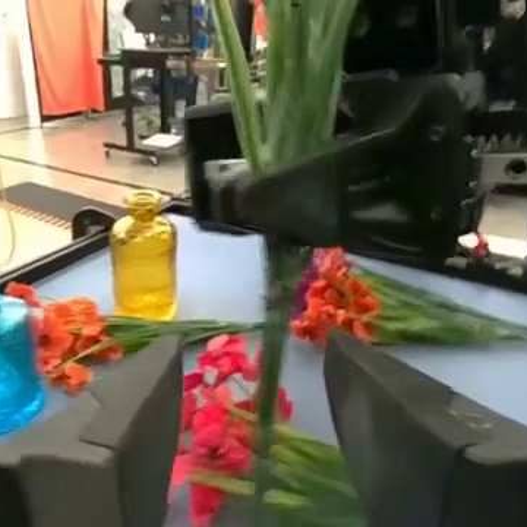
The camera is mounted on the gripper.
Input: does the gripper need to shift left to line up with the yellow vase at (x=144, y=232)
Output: yep
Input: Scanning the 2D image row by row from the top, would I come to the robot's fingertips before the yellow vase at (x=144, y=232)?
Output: Nope.
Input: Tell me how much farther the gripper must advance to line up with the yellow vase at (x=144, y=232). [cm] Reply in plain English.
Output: The approach-axis offset between the TCP and the yellow vase at (x=144, y=232) is 32.4 centimetres.
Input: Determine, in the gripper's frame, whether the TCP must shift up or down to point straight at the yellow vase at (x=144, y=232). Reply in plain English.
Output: In the tool frame, pointing straight at the yellow vase at (x=144, y=232) requires the gripper to move down.
